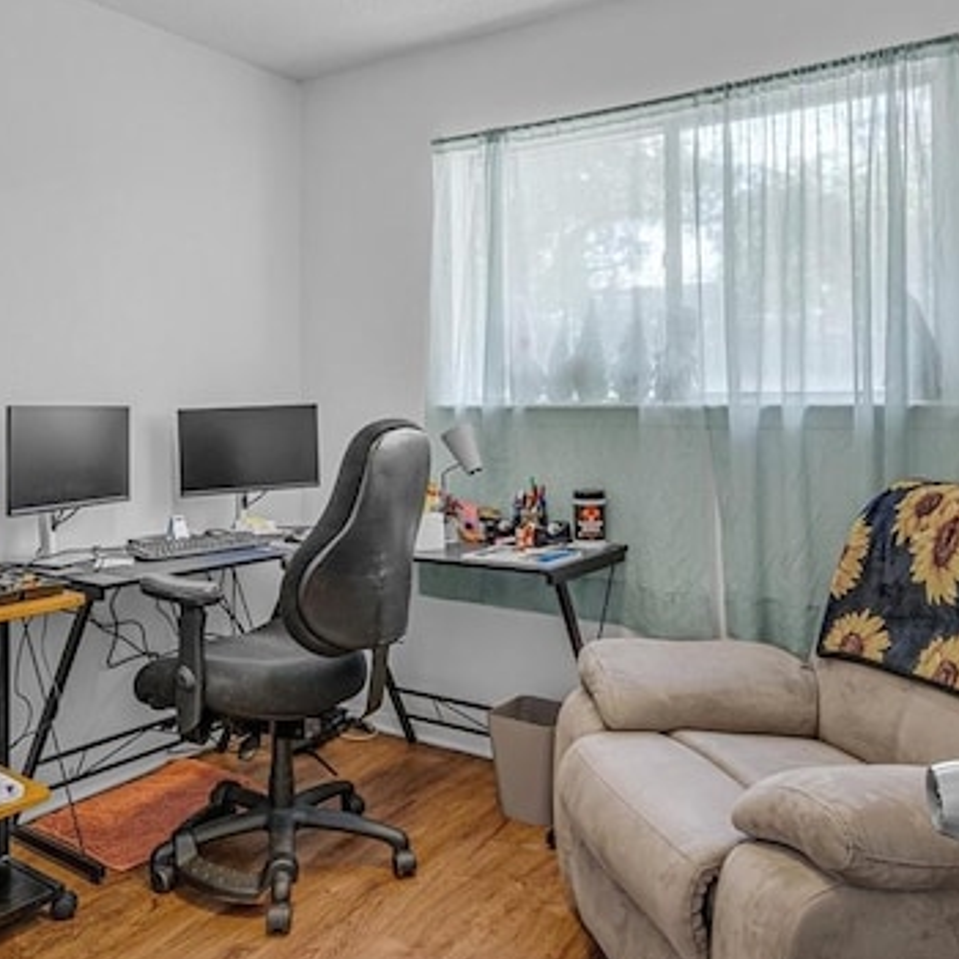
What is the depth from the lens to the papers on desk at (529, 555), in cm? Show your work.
Edge pixels: (460, 557), (581, 555)
True size across the line of sight ~ 38.6 cm
Size in the image = sqrt((581 - 460)**2 + (557 - 555)**2) = 121 px
Focal length ~ 920 px
Depth = focal length * true size / size in the image = 920 * 38.6 / 121 = 293.5 cm
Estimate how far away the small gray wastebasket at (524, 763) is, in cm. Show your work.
Edge pixels: (527, 695), (519, 823)
True size across the line of sight ~ 38.3 cm
Size in the image = sqrt((527 - 519)**2 + (823 - 695)**2) = 128 px
Depth = focal length * true size / size in the image = 920 * 38.3 / 128 = 275.3 cm
